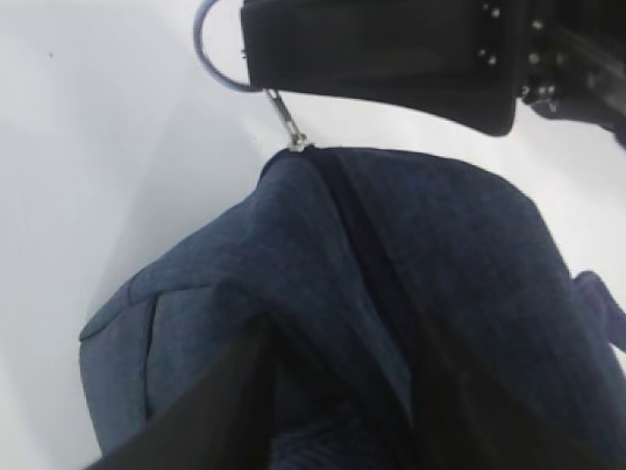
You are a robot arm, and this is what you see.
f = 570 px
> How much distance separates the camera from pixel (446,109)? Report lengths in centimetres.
17.4
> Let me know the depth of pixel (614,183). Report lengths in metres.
0.421
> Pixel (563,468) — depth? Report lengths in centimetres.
6.9
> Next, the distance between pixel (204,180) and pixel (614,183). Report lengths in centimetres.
30.7
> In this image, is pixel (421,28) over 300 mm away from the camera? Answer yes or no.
No.
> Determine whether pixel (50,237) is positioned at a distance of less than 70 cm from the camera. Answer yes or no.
Yes.
